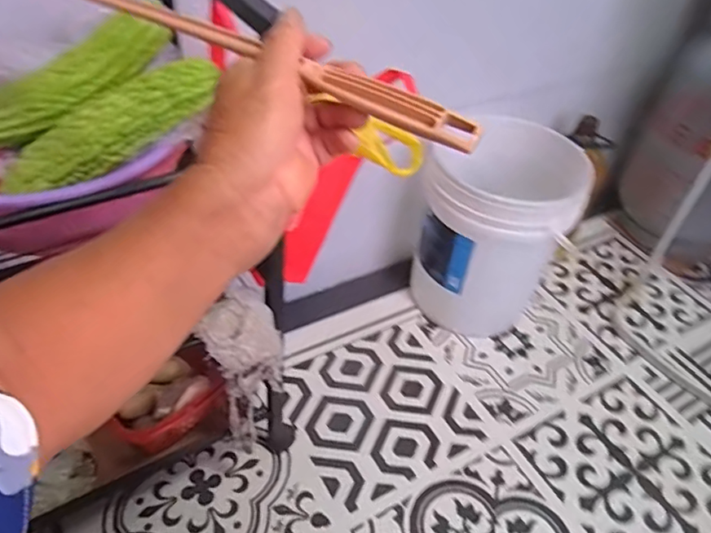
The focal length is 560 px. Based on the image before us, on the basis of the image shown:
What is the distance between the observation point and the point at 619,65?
3.963 ft

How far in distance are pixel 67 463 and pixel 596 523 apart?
2.759 feet

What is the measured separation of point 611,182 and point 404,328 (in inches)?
28.39

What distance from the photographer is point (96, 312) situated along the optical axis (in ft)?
0.938

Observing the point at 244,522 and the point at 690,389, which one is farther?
the point at 690,389

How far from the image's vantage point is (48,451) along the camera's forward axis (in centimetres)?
30.8

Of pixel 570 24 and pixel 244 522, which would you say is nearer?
pixel 244 522

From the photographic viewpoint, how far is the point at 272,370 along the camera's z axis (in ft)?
2.511

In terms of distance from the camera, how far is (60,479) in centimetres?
79.3

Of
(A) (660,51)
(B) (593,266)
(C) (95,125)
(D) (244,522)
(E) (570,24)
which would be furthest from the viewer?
(B) (593,266)

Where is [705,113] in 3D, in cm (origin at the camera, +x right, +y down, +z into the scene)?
(75.6, -33.0, 121.9)

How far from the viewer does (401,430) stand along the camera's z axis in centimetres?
104.1

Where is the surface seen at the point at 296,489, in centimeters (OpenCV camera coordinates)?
(-10.0, 37.5, 94.9)

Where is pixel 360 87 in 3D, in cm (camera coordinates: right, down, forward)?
(0.3, -10.3, 32.3)

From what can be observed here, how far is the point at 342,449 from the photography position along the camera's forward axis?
100.4cm

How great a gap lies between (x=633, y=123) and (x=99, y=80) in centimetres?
130.6

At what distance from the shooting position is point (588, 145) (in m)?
1.253

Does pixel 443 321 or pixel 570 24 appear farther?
pixel 443 321

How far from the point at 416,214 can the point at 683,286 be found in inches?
27.67

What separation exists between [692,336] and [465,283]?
55.0cm

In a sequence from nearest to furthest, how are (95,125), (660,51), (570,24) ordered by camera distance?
(95,125), (570,24), (660,51)

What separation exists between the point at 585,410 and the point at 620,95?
712 millimetres

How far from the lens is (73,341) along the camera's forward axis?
28.3 centimetres
